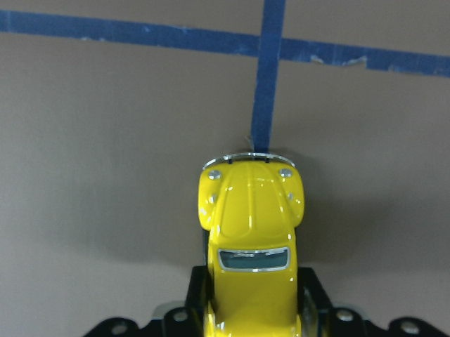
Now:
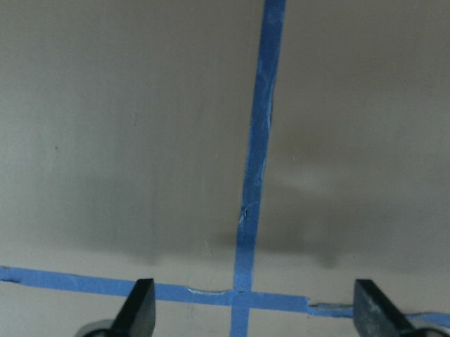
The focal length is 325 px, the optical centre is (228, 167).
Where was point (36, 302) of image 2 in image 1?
out of view
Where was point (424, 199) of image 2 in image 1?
out of view
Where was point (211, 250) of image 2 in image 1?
out of view
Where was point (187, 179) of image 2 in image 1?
out of view
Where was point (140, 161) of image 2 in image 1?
out of view
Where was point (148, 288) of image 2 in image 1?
on the gripper
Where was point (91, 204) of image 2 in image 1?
out of view
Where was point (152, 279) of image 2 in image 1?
on the gripper
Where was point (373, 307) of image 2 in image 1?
on the gripper
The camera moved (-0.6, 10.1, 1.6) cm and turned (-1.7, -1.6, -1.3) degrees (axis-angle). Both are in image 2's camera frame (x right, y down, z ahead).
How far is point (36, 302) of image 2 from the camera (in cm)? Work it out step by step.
In image 1: out of view, so can't triangulate
Depth ≈ 18.2 cm
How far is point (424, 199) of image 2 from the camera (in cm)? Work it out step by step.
In image 1: out of view, so can't triangulate
Depth ≈ 17.0 cm
